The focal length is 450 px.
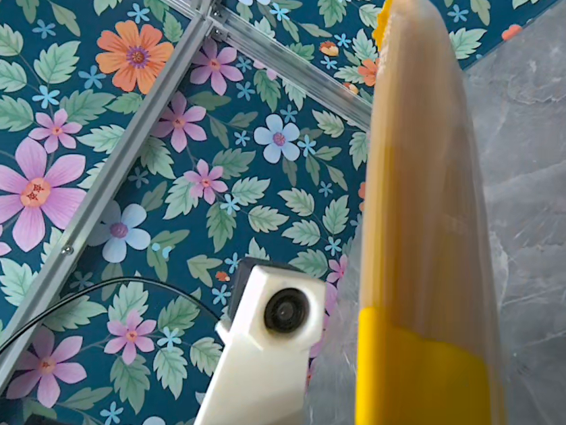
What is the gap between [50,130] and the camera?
753 mm

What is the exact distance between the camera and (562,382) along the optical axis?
0.976ft

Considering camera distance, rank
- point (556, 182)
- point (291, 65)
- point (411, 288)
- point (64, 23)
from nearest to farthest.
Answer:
point (411, 288)
point (556, 182)
point (64, 23)
point (291, 65)

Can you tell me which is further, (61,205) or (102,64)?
(102,64)

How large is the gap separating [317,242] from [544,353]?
1.786 feet

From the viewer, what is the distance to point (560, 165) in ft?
1.258

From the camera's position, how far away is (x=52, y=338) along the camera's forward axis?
705 millimetres

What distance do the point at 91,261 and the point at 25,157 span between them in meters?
0.168

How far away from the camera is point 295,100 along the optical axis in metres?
0.890

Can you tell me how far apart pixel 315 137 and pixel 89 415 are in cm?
55.2

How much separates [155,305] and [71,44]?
0.408 m

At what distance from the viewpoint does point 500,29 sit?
60.0 centimetres

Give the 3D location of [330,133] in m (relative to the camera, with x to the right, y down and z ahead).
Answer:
(0.105, -0.150, 0.901)

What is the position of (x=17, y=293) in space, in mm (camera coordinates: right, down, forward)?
(-349, 101, 703)

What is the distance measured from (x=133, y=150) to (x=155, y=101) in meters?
0.086

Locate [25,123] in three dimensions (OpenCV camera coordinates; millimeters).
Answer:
(-364, -124, 745)

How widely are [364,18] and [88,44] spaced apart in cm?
44.6

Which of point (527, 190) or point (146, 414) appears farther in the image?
point (146, 414)

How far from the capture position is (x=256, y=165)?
842 millimetres

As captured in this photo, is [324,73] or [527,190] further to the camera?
[324,73]

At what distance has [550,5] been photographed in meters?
0.532

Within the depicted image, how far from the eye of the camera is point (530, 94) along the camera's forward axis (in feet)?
1.540

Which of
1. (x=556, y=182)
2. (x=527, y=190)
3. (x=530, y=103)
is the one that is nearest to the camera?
(x=556, y=182)
